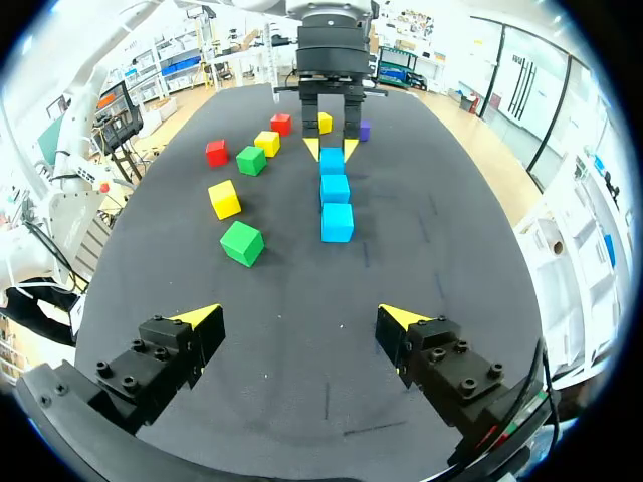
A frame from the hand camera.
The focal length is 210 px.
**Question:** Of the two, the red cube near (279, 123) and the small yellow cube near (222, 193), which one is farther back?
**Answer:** That's the red cube.

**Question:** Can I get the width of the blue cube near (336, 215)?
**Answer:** Somewhere near 0.031 m.

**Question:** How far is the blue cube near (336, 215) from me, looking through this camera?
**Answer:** Looks like 0.211 m.

